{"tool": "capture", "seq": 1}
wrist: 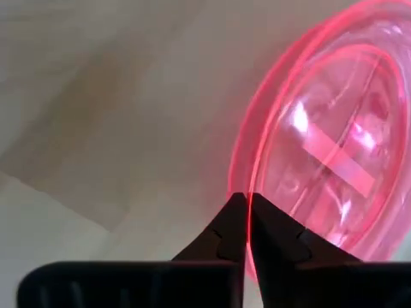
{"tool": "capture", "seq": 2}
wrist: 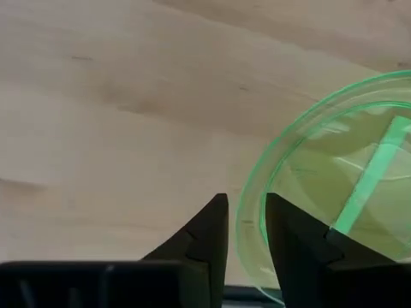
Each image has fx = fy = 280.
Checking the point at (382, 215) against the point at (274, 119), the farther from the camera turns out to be the point at (382, 215).
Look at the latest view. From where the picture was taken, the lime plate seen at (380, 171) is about 14.4 centimeters away.
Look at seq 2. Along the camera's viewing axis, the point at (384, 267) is 4.1 centimeters out.
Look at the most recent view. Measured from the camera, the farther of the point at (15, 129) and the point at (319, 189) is the point at (319, 189).
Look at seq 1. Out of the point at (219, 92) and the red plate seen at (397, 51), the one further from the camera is the red plate seen at (397, 51).
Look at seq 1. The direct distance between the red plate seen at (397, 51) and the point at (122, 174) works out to 15.7 centimeters.
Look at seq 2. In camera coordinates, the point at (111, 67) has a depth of 11.4 centimeters.
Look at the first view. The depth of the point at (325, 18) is 12.5 centimeters.
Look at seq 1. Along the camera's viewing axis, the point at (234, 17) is 10.9 centimeters out.
